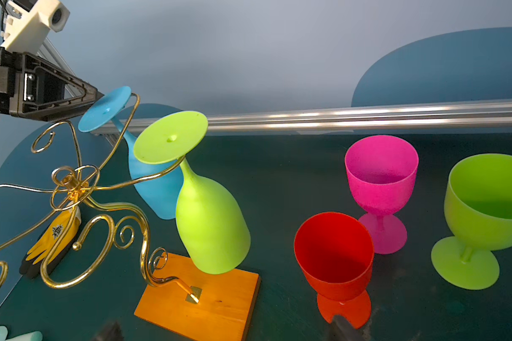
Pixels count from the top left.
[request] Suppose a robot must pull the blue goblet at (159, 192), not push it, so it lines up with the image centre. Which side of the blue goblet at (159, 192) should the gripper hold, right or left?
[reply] right
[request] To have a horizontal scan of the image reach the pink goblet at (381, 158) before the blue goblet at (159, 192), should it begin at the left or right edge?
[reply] right
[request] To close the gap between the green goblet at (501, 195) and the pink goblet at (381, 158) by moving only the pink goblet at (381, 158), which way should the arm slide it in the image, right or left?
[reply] right
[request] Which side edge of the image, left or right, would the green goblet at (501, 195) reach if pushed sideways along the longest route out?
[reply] left
